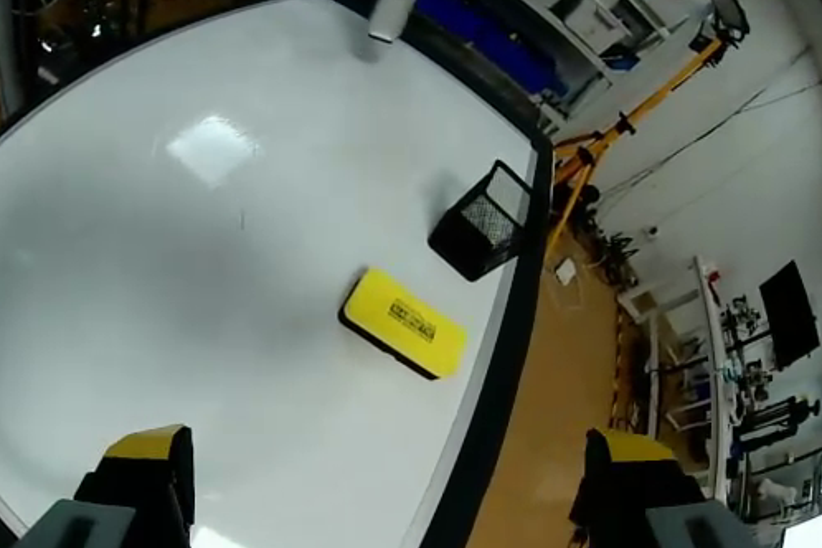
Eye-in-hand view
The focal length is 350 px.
How far away does the eraser sit from the point where this was shot in inches?
11.2 inches
is the basket over 2 inches wide
(Y/N)
Y
Measure the eraser for me, longest side. Measure in inches.
4.4 inches
